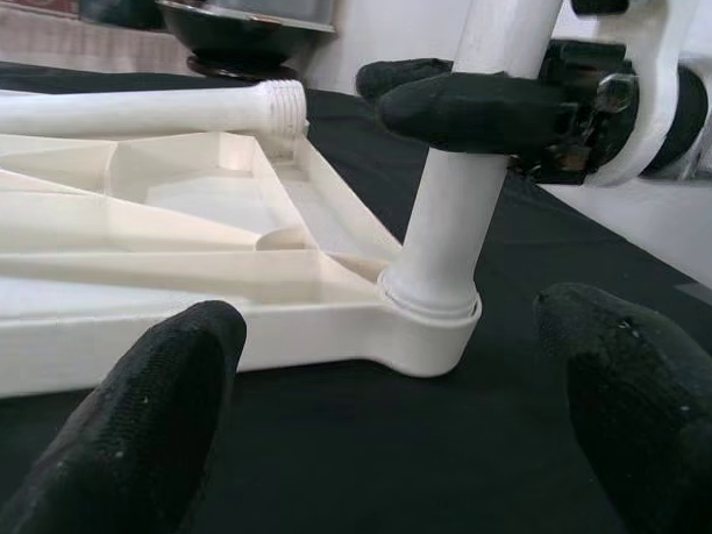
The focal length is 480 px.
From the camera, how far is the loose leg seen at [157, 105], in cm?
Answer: Approximately 36.2 cm.
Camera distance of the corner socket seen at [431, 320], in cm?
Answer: 22.3 cm.
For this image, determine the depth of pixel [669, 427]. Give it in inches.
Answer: That's 2.4 in.
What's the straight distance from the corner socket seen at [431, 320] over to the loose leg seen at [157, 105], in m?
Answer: Around 0.278 m.
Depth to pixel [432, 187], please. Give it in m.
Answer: I'd estimate 0.209 m.
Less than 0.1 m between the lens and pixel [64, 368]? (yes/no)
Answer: No.
